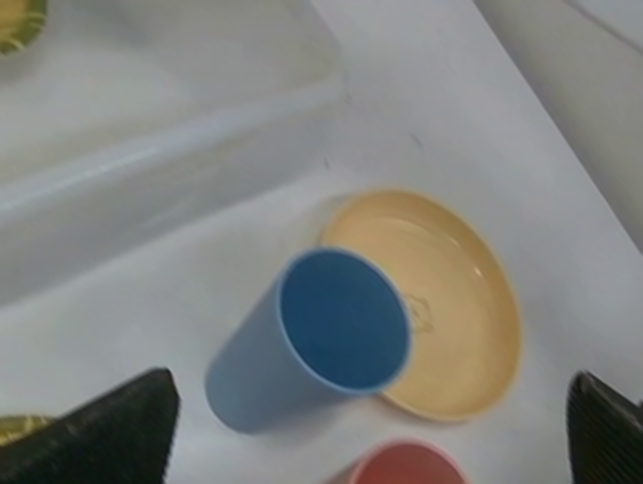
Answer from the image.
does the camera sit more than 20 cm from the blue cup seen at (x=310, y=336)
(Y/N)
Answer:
Y
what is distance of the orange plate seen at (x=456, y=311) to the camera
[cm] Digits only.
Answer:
64.6
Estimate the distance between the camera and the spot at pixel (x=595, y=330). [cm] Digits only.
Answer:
73.9
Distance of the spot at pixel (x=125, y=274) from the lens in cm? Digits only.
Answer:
50.8
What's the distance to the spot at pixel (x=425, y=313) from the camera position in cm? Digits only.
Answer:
62.6
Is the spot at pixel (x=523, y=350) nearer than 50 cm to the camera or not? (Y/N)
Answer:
N
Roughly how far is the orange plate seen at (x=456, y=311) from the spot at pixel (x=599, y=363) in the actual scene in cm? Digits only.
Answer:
18.1
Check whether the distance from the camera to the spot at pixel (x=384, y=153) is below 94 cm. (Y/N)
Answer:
Y
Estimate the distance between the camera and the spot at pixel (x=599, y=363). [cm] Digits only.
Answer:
71.9
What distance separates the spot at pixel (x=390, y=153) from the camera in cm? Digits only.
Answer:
70.0
